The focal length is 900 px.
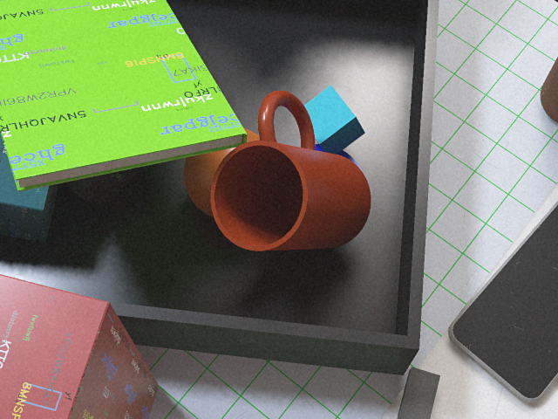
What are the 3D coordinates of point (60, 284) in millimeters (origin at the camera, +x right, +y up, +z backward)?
(-156, -53, -645)

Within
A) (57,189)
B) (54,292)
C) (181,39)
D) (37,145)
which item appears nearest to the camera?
(54,292)

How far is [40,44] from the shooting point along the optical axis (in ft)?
1.98

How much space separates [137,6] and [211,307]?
0.725 ft

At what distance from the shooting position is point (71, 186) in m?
0.63

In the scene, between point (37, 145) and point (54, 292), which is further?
point (37, 145)

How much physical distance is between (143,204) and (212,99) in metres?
0.13

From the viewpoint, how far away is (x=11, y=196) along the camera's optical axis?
59.5cm

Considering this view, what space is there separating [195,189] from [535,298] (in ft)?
0.82

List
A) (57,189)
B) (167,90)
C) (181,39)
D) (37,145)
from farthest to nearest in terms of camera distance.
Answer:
(57,189), (181,39), (167,90), (37,145)

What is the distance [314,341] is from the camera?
567 mm

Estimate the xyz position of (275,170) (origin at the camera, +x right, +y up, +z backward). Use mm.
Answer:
(-2, 26, -613)

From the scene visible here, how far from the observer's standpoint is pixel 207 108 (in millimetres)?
562

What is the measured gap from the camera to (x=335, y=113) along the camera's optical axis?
2.088ft

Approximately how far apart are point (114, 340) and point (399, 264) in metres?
0.26

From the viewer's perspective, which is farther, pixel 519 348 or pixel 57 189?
pixel 57 189

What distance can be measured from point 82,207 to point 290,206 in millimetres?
156

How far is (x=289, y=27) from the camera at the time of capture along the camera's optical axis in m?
0.73

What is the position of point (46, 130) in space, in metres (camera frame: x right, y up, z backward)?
(-0.138, 0.047, -0.536)

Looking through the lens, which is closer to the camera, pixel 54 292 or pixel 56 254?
pixel 54 292

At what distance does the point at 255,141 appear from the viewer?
54.3 centimetres

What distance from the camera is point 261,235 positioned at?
584mm

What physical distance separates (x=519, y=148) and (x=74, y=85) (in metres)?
0.34
